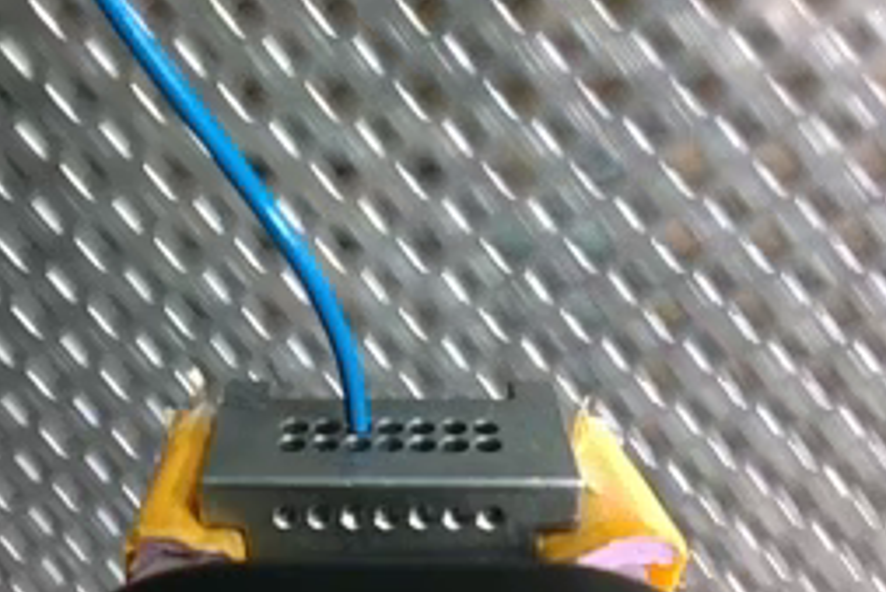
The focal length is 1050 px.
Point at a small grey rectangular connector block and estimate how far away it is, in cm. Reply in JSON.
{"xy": [446, 488], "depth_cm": 11.4}
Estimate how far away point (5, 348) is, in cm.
28.1
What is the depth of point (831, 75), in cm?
22.7
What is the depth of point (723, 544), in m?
0.295
